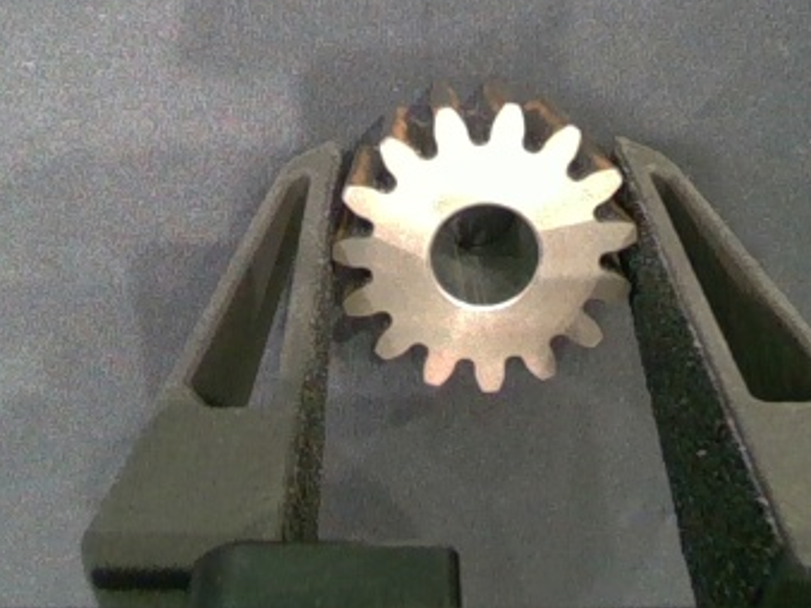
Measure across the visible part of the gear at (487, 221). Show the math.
Physical size ≈ 3.8 cm
Edges: (469, 360), (505, 94)
Size in pixels = sqrt((505 - 469)^2 + (360 - 94)^2) = 268 px
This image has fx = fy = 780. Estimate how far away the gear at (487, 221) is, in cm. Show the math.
Depth = focal length * physical size / size in pixels = 780 * 3.8 / 268 = 11.1 cm
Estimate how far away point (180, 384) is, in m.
0.077
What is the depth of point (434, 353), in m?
0.111
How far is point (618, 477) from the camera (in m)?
0.146
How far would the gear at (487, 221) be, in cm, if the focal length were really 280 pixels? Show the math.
Depth = focal length * physical size / size in pixels = 280 * 3.8 / 268 = 4.0 cm
